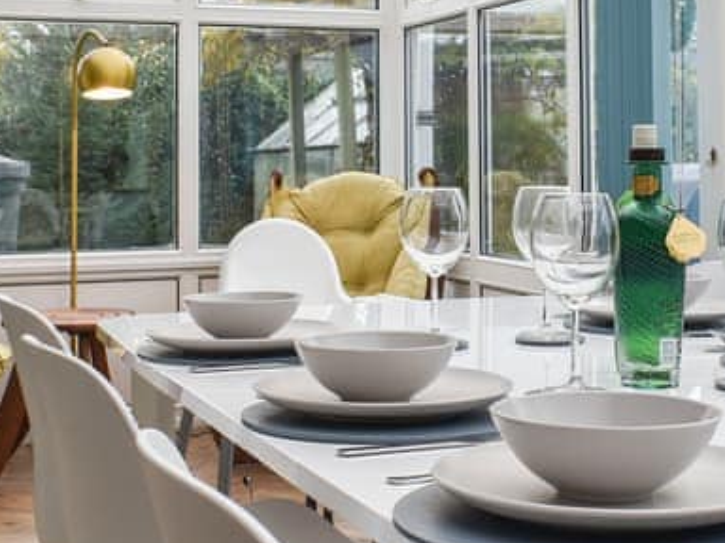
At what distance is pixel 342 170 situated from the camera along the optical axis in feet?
22.2

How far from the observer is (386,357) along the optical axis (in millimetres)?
1357

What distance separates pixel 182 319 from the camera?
248 centimetres

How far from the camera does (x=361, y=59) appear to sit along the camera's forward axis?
6.74 metres

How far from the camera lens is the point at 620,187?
13.9ft

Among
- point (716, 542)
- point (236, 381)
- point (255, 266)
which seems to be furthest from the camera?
point (255, 266)

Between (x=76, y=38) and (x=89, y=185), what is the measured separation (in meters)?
0.72

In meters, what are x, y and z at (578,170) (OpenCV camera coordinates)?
(0.86, -0.40, 4.97)

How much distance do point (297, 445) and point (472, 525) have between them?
0.38m

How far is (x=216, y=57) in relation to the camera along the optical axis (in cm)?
652

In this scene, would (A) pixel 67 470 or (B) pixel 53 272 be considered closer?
(A) pixel 67 470

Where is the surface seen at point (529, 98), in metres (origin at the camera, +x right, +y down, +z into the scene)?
(0.72, -0.75, 5.41)

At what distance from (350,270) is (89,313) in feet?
3.83

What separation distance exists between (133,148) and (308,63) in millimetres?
1017

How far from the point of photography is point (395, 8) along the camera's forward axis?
6671mm

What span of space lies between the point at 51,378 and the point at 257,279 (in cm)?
184

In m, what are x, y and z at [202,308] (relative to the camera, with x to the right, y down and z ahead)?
(-0.25, 0.06, 2.00)

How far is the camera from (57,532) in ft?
6.19

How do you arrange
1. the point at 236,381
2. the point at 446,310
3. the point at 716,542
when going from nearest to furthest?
the point at 716,542
the point at 236,381
the point at 446,310

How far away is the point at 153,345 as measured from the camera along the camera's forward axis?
6.71 feet

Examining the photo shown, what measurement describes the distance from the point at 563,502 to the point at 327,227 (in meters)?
4.81

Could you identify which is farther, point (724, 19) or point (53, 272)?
point (53, 272)

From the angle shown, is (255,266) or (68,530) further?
(255,266)
